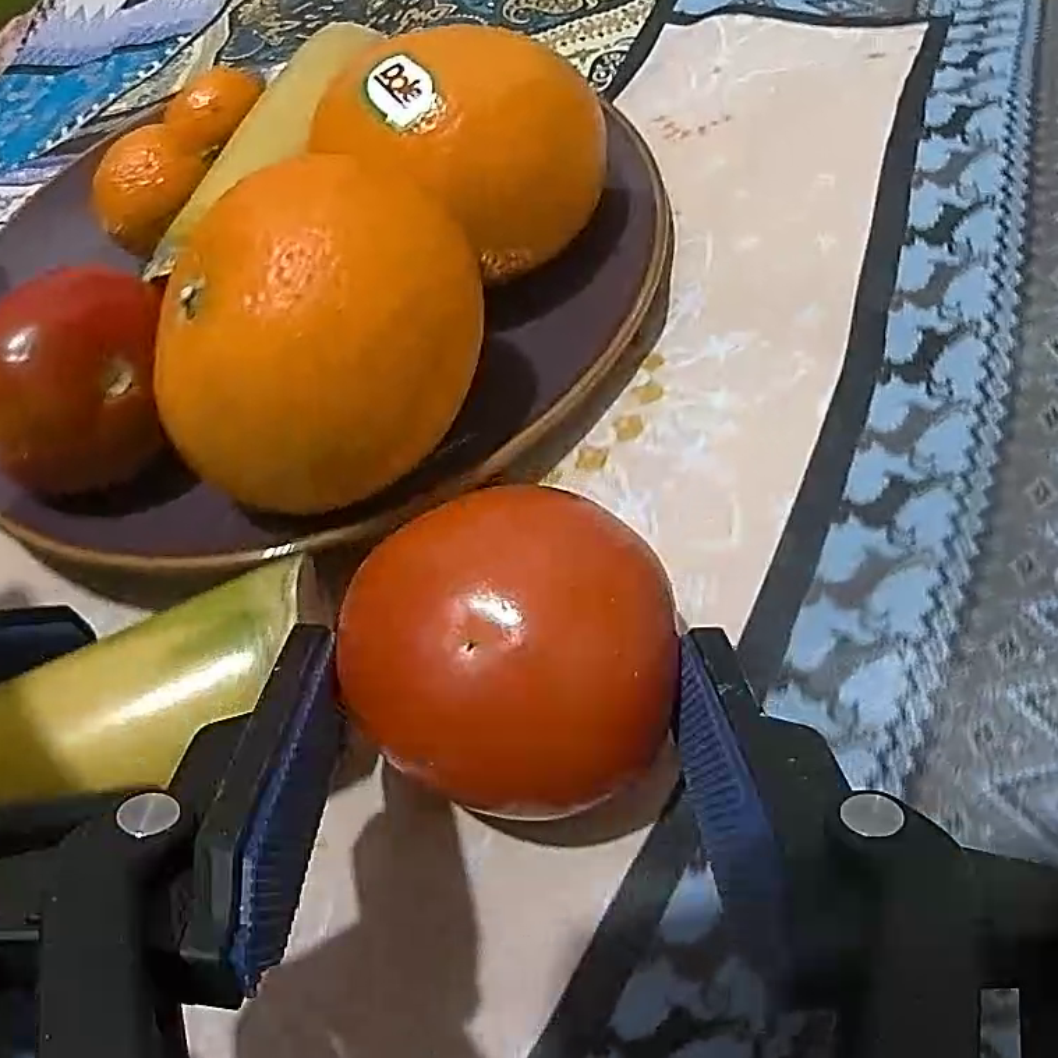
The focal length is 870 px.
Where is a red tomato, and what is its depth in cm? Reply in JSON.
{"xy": [506, 636], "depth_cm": 9.7}
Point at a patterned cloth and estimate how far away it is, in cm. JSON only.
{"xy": [947, 428], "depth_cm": 13.8}
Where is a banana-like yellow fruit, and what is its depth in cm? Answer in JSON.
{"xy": [103, 717], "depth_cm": 11.9}
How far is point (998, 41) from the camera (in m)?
0.18
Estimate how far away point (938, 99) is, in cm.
17.3
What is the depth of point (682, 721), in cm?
10.4
